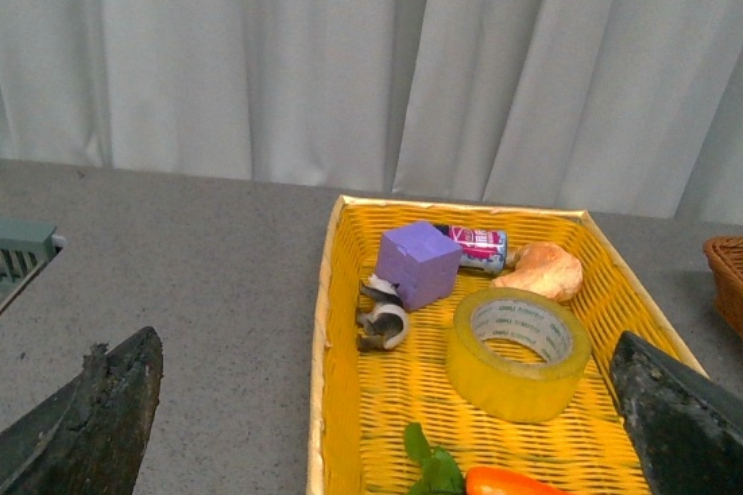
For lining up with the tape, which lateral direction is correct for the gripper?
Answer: Right.
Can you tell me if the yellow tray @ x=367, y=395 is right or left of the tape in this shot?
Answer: Left.
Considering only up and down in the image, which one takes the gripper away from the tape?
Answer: Up.
